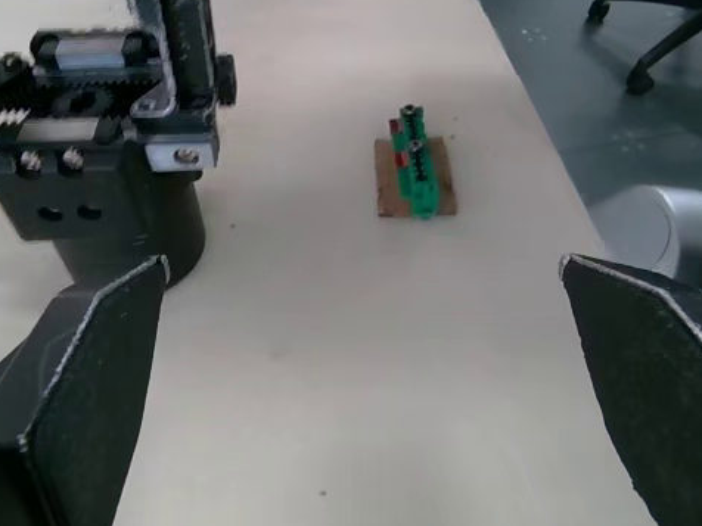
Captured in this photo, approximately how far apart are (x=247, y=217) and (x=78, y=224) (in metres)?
0.070

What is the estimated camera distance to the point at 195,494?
0.150 m

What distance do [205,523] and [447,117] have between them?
18.1cm

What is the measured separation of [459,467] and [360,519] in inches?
1.16

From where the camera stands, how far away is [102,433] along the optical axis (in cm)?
7.2

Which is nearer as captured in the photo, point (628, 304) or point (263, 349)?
point (628, 304)

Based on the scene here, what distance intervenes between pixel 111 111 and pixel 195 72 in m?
0.030

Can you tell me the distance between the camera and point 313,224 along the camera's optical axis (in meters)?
0.210

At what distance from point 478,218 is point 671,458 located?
0.142 meters

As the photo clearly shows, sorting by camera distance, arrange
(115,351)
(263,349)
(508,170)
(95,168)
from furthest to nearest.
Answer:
(508,170) → (263,349) → (95,168) → (115,351)

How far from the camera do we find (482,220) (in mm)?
212

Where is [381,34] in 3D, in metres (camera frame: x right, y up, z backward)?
(0.015, 0.115, -0.289)

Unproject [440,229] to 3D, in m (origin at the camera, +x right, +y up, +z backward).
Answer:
(0.031, 0.012, -0.209)

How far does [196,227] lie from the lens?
19.1 cm

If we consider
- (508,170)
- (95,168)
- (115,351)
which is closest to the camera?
(115,351)

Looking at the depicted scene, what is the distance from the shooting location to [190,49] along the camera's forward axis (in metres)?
0.137

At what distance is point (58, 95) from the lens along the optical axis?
158 millimetres

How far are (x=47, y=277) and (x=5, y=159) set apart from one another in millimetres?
69

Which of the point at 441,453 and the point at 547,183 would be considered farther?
the point at 547,183

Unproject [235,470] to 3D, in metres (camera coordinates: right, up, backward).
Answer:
(-0.031, -0.055, -0.155)

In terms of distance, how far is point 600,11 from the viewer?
1508 mm

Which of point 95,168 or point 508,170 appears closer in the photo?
point 95,168

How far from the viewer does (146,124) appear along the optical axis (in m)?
0.146
